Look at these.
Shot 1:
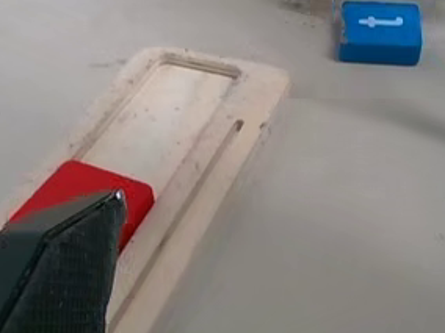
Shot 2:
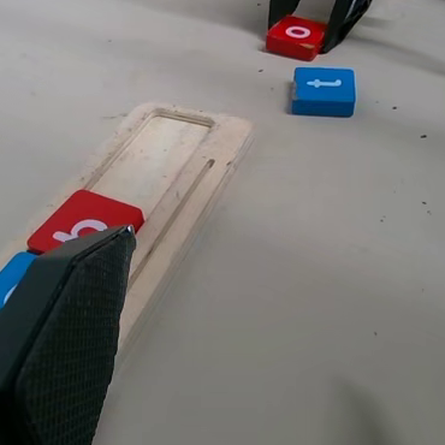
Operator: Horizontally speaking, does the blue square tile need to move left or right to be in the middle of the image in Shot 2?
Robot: Left.
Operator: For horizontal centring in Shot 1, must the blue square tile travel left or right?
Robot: Left.
